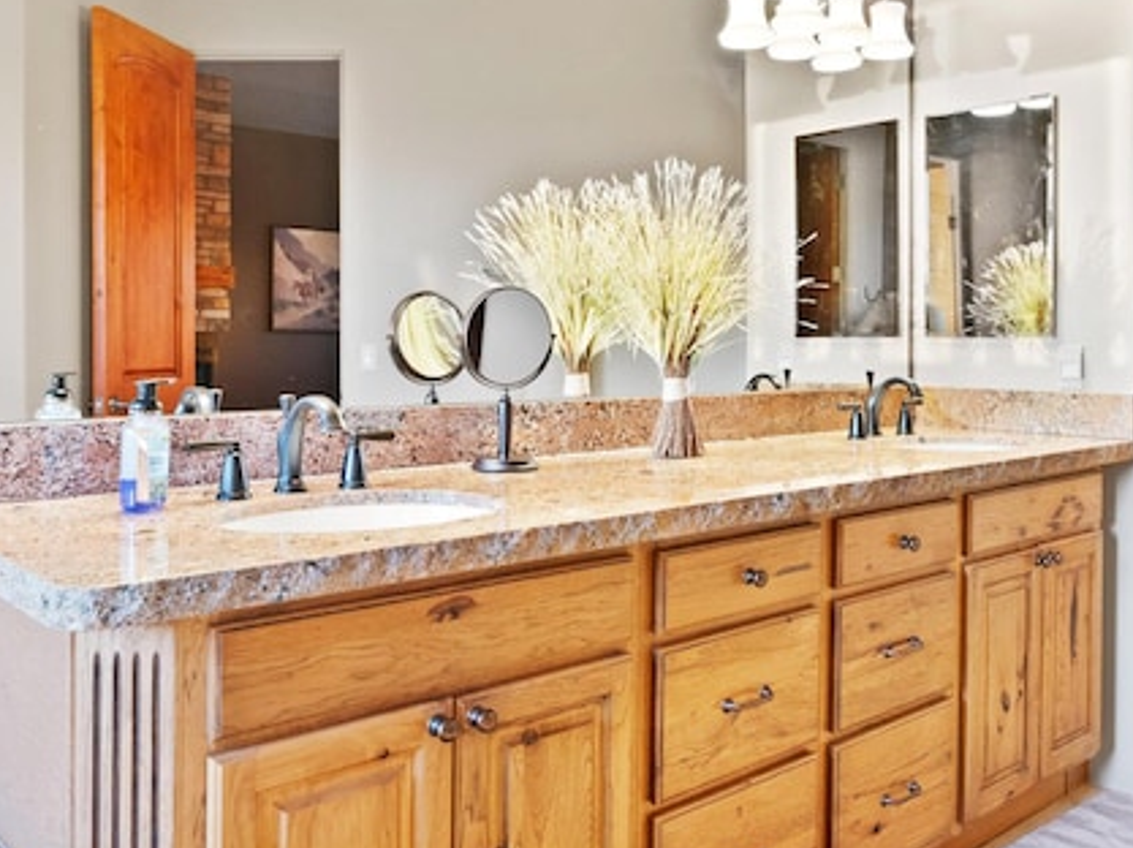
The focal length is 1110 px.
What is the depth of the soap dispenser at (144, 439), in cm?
162.5
